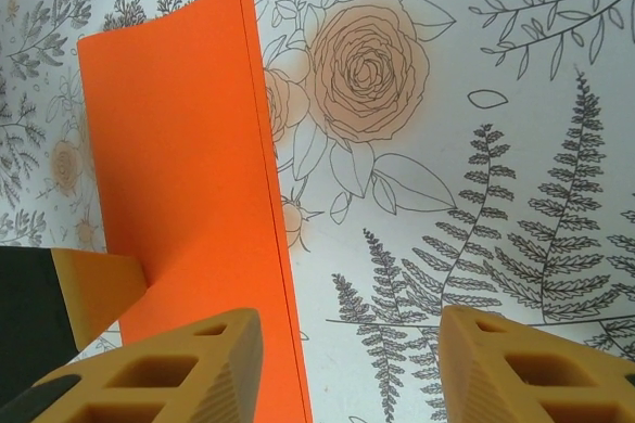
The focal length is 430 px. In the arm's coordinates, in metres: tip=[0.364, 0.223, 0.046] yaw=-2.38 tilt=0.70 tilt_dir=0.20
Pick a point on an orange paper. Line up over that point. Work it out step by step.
Orange paper: at (175, 85)
Where the gripper would land: (414, 287)
Offset right in the image ≈ -0.100 m
Offset up in the image ≈ 0.061 m
Image right, in the arm's axes = (cos(yaw), sin(yaw)) = (cos(-2.38), sin(-2.38)) = (-0.724, -0.690)
Image up, in the arm's axes = (-sin(yaw), cos(yaw)) = (0.690, -0.724)
Move = offset right × image right + offset up × image up = -0.100 × (-0.724, -0.690) + 0.061 × (0.690, -0.724) = (0.114, 0.025) m
Goal = tip + move = (0.364, 0.223) + (0.114, 0.025) = (0.478, 0.248) m
Distance to move = √(0.114² + 0.025²) = 0.117 m
Lined up to begin with (within 0.02 m)? 0.117 ≥ 0.02, so no
